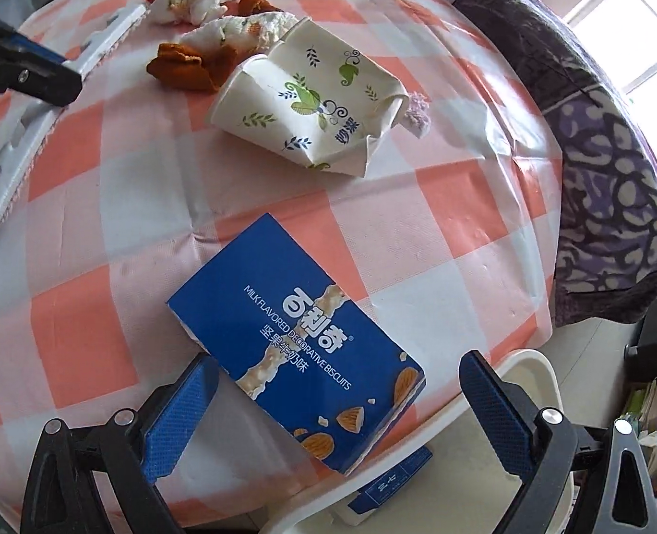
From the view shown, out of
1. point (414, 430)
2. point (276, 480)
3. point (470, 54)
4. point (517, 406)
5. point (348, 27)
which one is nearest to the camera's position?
point (517, 406)

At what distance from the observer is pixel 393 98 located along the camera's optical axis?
0.13 metres

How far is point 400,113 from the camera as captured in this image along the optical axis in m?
0.14

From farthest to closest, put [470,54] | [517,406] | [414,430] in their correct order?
1. [470,54]
2. [414,430]
3. [517,406]

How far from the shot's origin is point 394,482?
1.001 feet

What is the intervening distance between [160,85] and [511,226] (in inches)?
9.80

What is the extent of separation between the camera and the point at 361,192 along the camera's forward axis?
15.1cm

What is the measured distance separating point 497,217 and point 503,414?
0.14 metres

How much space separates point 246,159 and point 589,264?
40.0 centimetres

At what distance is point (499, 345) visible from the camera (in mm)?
151

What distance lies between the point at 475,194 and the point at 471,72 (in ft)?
0.50

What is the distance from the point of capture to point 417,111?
0.15m

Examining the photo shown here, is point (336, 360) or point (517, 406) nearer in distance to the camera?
point (517, 406)

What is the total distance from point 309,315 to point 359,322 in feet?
0.07

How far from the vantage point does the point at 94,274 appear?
0.349 feet

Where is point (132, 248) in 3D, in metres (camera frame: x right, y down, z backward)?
(-0.091, -0.009, -0.115)

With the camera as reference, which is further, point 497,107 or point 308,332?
point 497,107

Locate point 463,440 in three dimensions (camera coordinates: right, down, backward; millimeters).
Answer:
(149, 194, -264)

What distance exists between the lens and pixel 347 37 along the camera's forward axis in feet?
0.63

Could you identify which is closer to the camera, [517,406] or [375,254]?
[517,406]

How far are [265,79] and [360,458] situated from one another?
0.558ft

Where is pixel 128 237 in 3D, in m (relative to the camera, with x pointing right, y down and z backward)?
(-0.094, -0.014, -0.116)

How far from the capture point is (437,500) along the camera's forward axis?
10.47 inches
